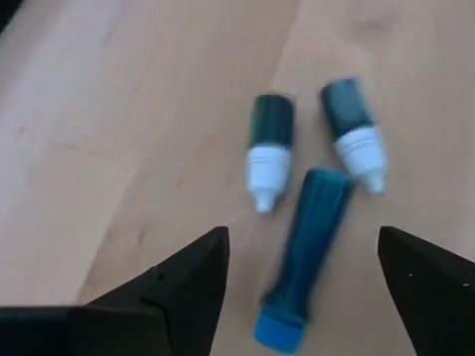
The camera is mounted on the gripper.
In the plane normal to the approach direction, the tool must move to align with the cap at (x=274, y=109) by 0.4 inches left and 1.5 inches up.
To be level with the cap at (x=274, y=109), the gripper must still advance 1.5 inches.
